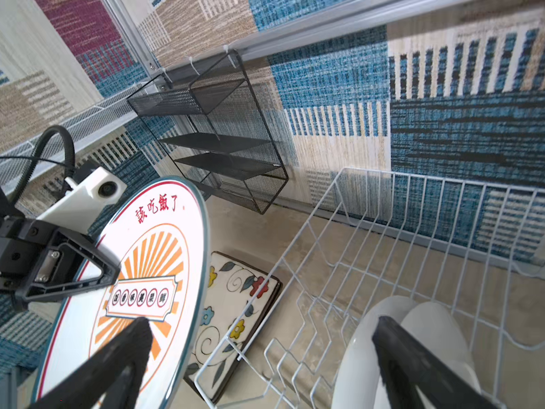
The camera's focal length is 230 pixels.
Left/right offset of the square flowered plate at 236,280 with respect to the end effector? A rough figure will do. left: 6 centimeters
Should the end effector go left or right so it's aligned with the round white plate at 154,237? left
How far is the square flowered plate at 236,280 beyond where the jaws currently end, along the gripper axis? A rough figure will do. 32 centimeters
